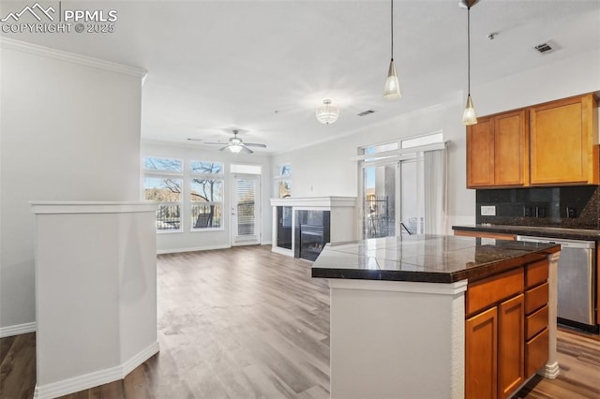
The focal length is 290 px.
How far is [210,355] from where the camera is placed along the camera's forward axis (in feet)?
8.27

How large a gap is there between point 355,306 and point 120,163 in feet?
10.2

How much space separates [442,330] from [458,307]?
0.13 meters

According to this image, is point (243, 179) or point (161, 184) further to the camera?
point (243, 179)

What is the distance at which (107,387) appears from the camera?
7.00 ft

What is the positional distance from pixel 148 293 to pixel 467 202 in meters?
4.29

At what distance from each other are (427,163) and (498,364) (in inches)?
141

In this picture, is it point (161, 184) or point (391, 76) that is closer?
point (391, 76)

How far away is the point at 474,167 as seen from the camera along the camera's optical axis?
13.2ft

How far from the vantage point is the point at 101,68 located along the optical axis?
10.5ft

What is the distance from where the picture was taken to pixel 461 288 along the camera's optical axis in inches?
53.9

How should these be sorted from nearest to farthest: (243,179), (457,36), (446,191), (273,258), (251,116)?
(457,36) < (446,191) < (251,116) < (273,258) < (243,179)

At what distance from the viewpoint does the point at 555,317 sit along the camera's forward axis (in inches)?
86.5

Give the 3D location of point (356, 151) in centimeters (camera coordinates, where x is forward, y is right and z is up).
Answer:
(641, 125, 107)

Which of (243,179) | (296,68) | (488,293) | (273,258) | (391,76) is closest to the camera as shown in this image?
(488,293)

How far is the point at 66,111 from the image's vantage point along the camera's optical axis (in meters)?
3.05

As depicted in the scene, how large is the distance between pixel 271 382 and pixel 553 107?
4073mm

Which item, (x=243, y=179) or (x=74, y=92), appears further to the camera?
(x=243, y=179)

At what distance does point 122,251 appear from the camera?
7.70 ft

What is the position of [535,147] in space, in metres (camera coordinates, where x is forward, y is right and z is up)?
(3.42, 2.78, 0.61)

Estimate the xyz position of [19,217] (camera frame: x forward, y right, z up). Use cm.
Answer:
(299, -289, -19)

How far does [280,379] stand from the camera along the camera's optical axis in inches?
85.2

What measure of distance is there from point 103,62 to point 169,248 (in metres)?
5.42
